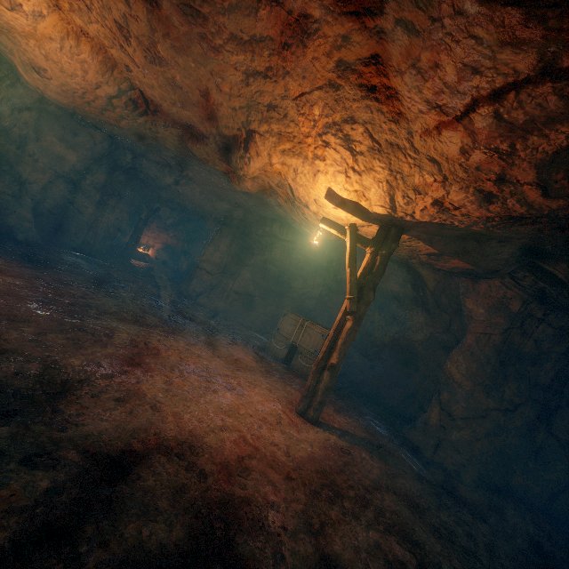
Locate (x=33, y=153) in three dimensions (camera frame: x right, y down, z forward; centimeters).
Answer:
(-888, -463, 1005)

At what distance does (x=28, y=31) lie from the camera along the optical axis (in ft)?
19.6

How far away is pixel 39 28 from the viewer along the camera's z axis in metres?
5.77

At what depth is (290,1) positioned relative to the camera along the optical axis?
3.32 meters

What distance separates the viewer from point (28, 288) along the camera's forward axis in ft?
20.5

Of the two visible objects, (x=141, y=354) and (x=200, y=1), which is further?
(x=141, y=354)

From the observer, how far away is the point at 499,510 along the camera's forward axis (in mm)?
5840

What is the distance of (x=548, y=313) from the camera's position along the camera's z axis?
22.6 feet

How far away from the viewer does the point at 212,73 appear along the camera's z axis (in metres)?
5.00

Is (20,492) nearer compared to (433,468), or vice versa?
(20,492)

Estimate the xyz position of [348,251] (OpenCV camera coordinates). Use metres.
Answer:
(1.38, -0.72, 6.16)

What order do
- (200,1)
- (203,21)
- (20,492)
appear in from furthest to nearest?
(203,21) > (200,1) > (20,492)

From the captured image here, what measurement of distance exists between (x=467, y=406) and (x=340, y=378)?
507cm

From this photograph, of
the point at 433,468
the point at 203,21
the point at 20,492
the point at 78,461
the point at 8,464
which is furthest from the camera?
the point at 433,468

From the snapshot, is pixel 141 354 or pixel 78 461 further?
pixel 141 354

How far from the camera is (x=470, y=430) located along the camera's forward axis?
7.05m

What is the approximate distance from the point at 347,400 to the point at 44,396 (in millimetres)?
7805

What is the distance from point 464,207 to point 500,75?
2.48 m

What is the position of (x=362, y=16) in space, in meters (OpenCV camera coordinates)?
(0.85, -2.94, 3.12)

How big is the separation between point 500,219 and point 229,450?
5504 millimetres

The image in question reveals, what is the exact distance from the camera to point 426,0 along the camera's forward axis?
2.34 metres

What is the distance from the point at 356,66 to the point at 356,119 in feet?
2.51

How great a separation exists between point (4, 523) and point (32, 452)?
0.80m
